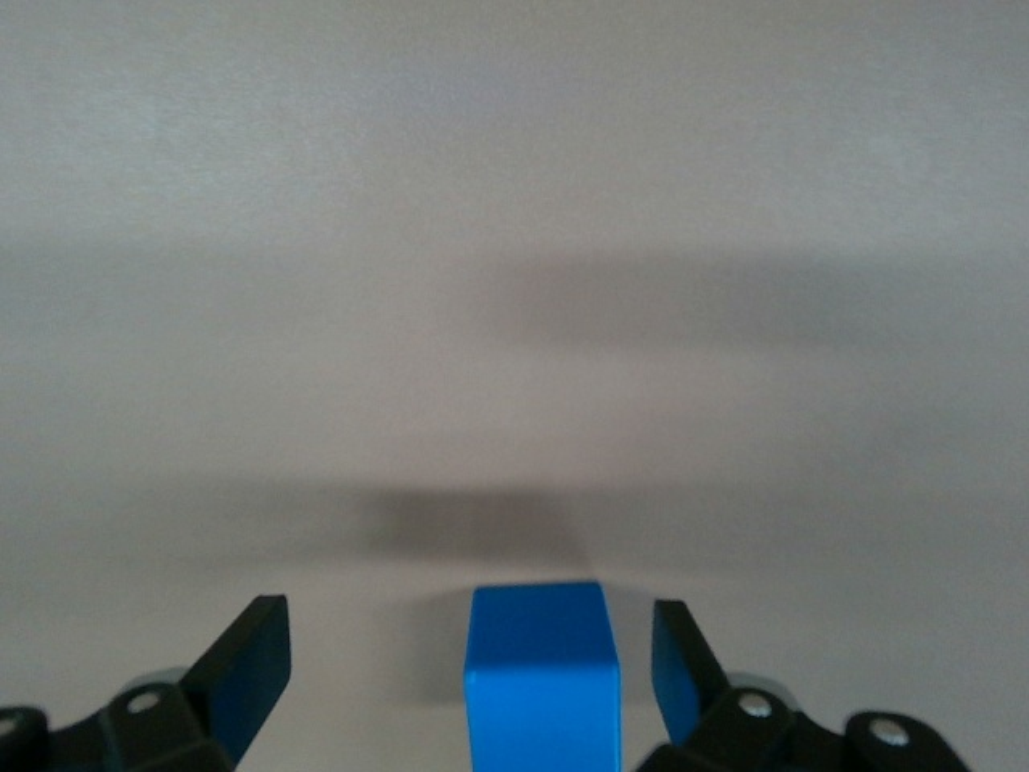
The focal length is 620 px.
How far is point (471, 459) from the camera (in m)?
0.224
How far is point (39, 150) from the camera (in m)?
0.194
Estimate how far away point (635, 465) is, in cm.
22.6
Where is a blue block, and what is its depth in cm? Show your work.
Pixel: (541, 663)
Edge pixels: (465, 677), (619, 677)
Apparent size = 619 - 465 = 154 px
Real size: about 4.8 cm
Distance = focal length * real size / apparent size = 620 * 4.8 / 154 = 19.3 cm
